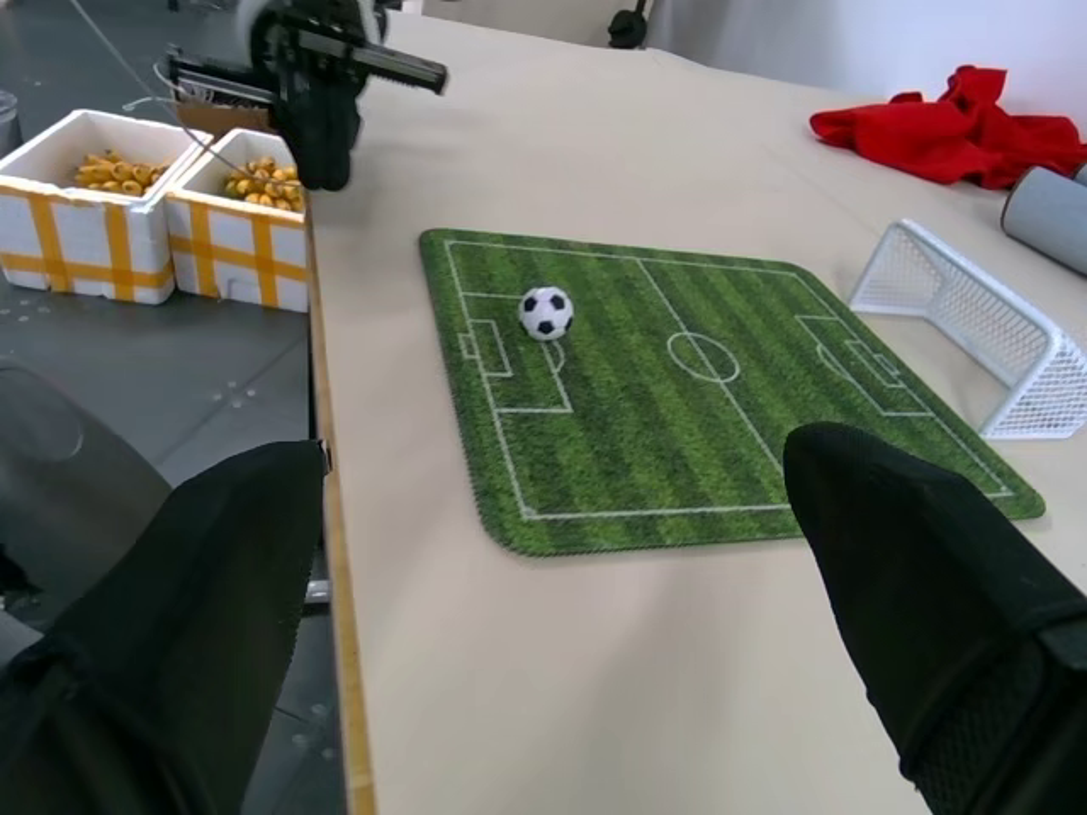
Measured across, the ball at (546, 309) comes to 0.022 metres.
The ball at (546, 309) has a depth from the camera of 0.269 metres.
